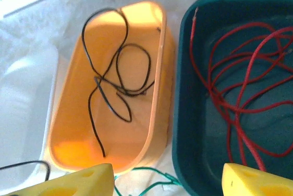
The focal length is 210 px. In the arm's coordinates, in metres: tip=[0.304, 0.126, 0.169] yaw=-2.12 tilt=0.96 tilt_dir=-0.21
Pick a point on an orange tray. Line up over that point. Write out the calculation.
Orange tray: at (156, 99)
Spot straight below the gripper: (228, 182)
Error right in the picture ≈ -0.057 m
Error up in the picture ≈ 0.085 m
Picture right, in the arm's axes = (cos(yaw), sin(yaw)) = (cos(-2.12), sin(-2.12)) = (-0.522, -0.853)
Picture up, in the arm's axes = (-sin(yaw), cos(yaw)) = (0.853, -0.522)
Move = error right × picture right + error up × picture up = -0.057 × (-0.522, -0.853) + 0.085 × (0.853, -0.522) = (0.102, 0.004) m
Goal = tip + move = (0.304, 0.126) + (0.102, 0.004) = (0.406, 0.130) m
Distance to move = √(0.102² + 0.004²) = 0.102 m
Lined up to begin with (within 0.02 m)? 0.102 ≥ 0.02, so no
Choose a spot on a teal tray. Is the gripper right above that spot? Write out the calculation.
Teal tray: at (182, 99)
Spot straight below the gripper: (228, 182)
Error right in the picture ≈ -0.029 m
Error up in the picture ≈ 0.083 m
Picture right, in the arm's axes = (cos(yaw), sin(yaw)) = (cos(-2.12), sin(-2.12)) = (-0.522, -0.853)
Picture up, in the arm's axes = (-sin(yaw), cos(yaw)) = (0.853, -0.522)
Move = error right × picture right + error up × picture up = -0.029 × (-0.522, -0.853) + 0.083 × (0.853, -0.522) = (0.086, -0.019) m
Goal = tip + move = (0.304, 0.126) + (0.086, -0.019) = (0.390, 0.107) m
Distance to move = √(0.086² + (-0.019)²) = 0.088 m
Lined up (within 0.02 m)? 0.088 ≥ 0.02, so no
